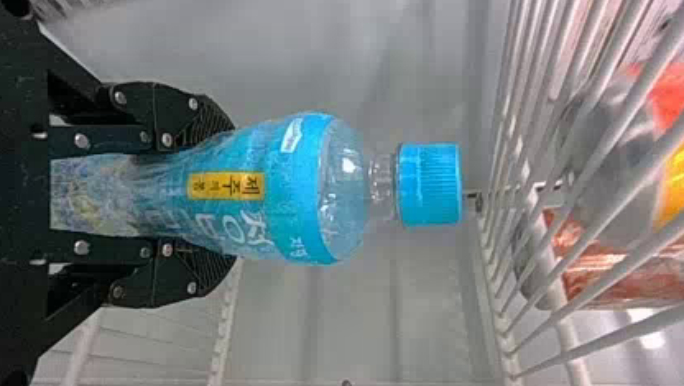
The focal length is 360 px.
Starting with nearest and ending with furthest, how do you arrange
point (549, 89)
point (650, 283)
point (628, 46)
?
point (549, 89) → point (650, 283) → point (628, 46)

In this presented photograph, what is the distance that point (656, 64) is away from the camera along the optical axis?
0.083 meters

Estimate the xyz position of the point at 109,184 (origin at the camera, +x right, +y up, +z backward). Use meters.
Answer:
(-0.094, 0.003, -0.145)

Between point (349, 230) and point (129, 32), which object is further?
point (129, 32)

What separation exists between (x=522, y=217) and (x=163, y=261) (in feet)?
0.644

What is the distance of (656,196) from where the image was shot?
0.102m

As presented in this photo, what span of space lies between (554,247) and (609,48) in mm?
121

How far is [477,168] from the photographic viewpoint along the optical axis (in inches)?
13.55

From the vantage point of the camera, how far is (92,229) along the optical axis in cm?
15.4

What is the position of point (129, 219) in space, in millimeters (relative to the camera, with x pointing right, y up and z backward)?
(-85, -10, -143)

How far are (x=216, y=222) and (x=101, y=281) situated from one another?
0.038 meters

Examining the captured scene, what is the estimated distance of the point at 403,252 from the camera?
398 mm

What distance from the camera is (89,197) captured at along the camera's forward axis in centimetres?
15.1

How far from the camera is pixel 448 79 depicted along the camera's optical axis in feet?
0.838

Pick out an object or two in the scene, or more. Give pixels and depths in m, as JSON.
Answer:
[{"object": "blue bottle", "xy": [288, 189], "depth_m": 0.108}]

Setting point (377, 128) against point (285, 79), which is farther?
point (377, 128)

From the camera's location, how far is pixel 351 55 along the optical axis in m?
0.240

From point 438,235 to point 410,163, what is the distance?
29.6 centimetres
